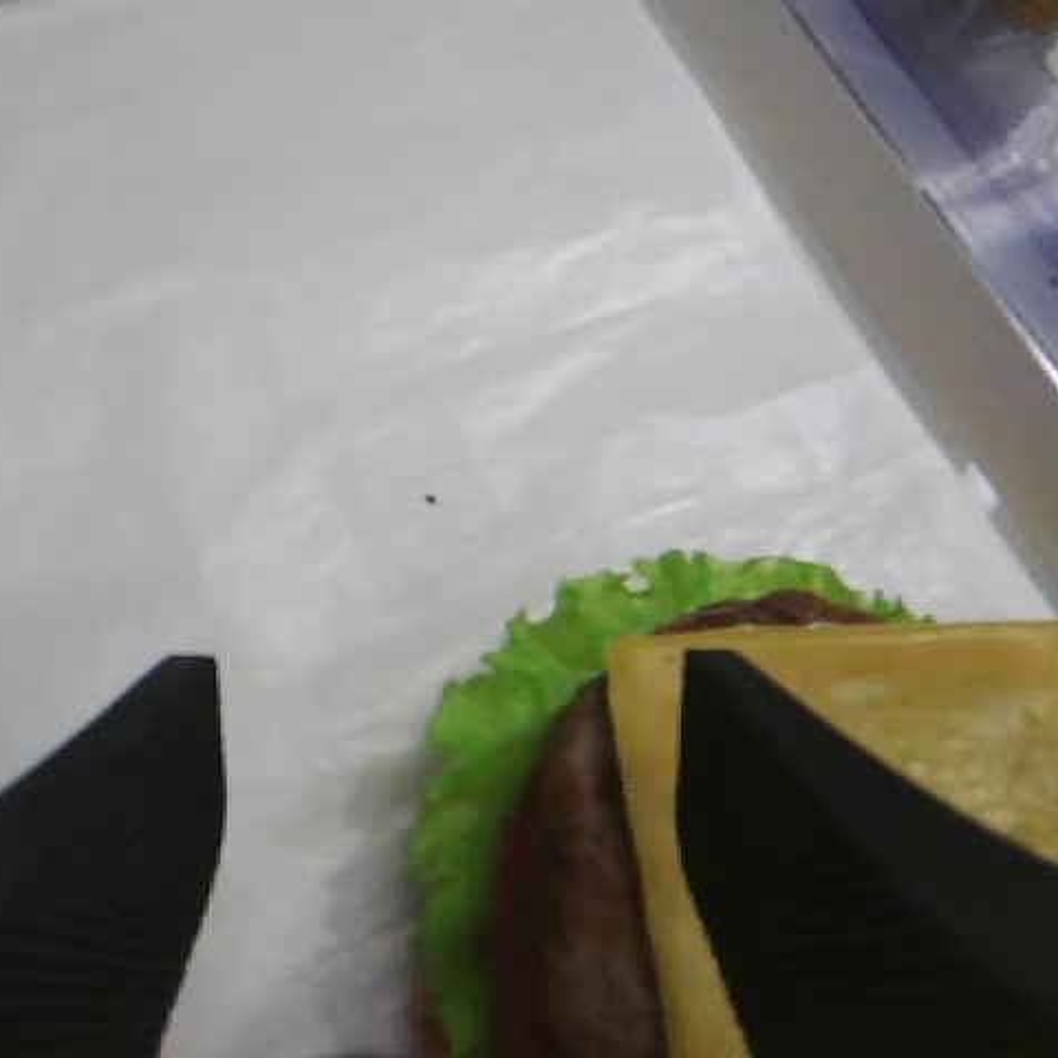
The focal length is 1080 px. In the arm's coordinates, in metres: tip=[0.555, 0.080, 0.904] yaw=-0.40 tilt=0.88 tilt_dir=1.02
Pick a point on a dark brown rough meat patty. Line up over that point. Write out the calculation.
Dark brown rough meat patty: at (578, 992)
Where the gripper would land: (373, 840)
Gap right in the image ≈ 0.021 m
Gap up in the image ≈ -0.025 m
Image right, in the arm's axes = (cos(yaw), sin(yaw)) = (cos(-0.40), sin(-0.40)) = (0.921, -0.389)
Image up, in the arm's axes = (-sin(yaw), cos(yaw)) = (0.389, 0.921)
Move = gap right × image right + gap up × image up = 0.021 × (0.921, -0.389) + (-0.025) × (0.389, 0.921) = (0.010, -0.031) m
New position = tip + move = (0.555, 0.080) + (0.010, -0.031) = (0.565, 0.049) m
Length of the move = √(0.010² + (-0.031)²) = 0.033 m
Lined up already (within 0.02 m)? 0.033 ≥ 0.02, so no
